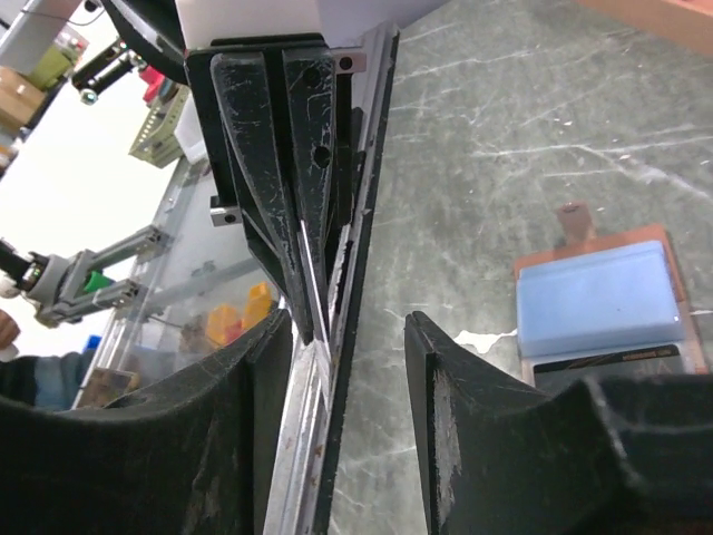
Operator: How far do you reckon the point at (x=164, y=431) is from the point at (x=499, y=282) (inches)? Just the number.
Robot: 12.9
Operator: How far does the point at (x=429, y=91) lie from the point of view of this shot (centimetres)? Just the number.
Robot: 54.0
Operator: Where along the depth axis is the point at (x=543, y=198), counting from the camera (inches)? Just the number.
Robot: 14.5
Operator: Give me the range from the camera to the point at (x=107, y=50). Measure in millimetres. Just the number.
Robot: 1310
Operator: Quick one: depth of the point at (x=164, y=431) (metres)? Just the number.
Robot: 0.061
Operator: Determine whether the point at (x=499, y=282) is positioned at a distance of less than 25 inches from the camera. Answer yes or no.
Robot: Yes
